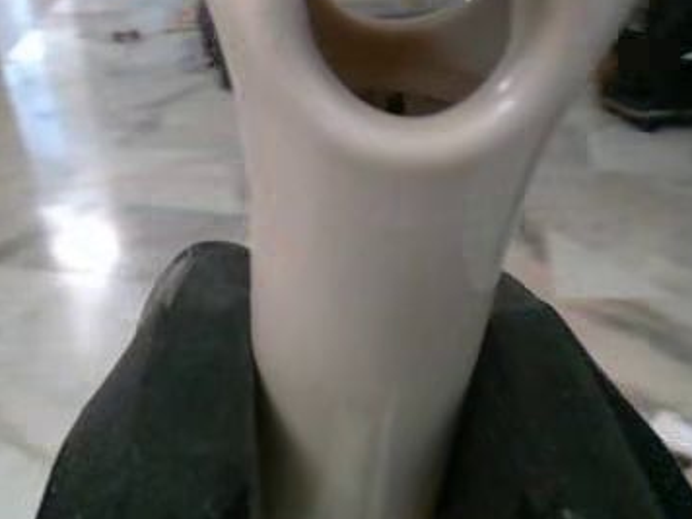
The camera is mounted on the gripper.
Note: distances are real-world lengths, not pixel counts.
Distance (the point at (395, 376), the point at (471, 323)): 0.8 centimetres
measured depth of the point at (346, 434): 7.0 centimetres
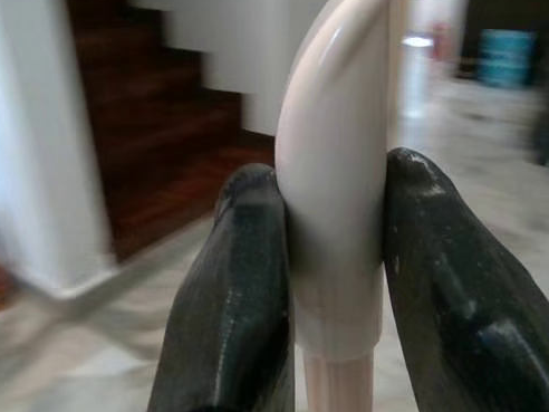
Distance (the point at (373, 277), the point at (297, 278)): 1.5 centimetres
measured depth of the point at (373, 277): 9.1 centimetres
